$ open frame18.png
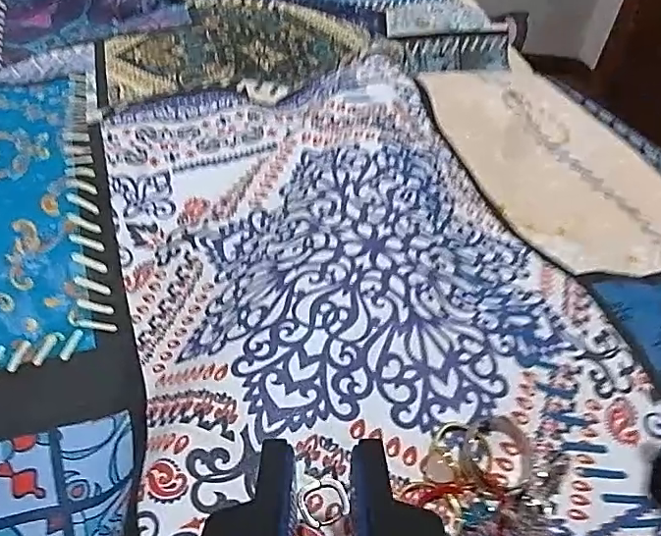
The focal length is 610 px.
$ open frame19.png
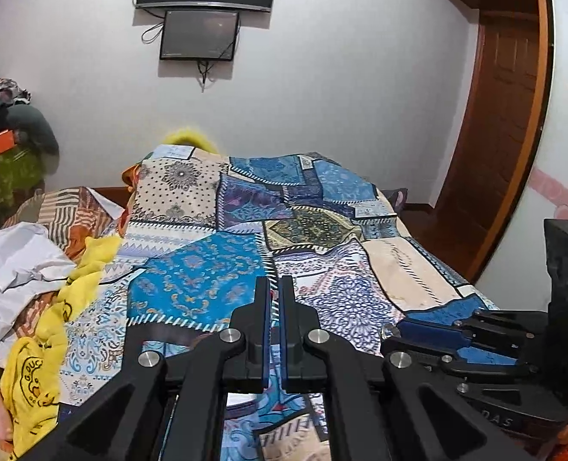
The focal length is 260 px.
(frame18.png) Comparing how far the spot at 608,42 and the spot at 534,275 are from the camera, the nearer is the spot at 534,275.
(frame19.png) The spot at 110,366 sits 9.8 inches from the camera.
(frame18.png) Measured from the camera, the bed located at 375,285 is 7.2 inches away.
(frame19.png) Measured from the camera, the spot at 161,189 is 24.3 inches away.
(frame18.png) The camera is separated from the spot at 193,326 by 7.9 inches.
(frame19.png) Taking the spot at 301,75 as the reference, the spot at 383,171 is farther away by 21.3 inches.
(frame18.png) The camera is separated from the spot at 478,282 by 8.1 inches.
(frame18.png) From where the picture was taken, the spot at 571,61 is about 84.0 inches away.
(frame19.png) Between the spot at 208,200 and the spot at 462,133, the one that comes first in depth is the spot at 208,200.
